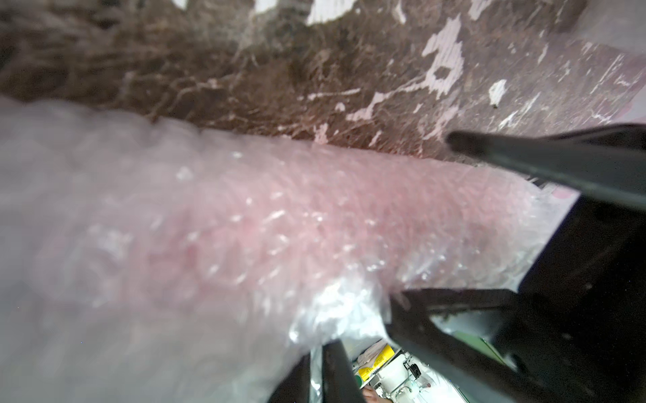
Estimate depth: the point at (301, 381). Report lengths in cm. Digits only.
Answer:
6.3
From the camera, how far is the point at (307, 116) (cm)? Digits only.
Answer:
8.6
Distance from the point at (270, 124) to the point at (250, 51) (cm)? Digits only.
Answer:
2.2
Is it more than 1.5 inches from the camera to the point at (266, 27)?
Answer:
Yes
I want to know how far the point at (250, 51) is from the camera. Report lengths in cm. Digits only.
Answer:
6.4
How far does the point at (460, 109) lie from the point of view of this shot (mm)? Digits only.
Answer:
137
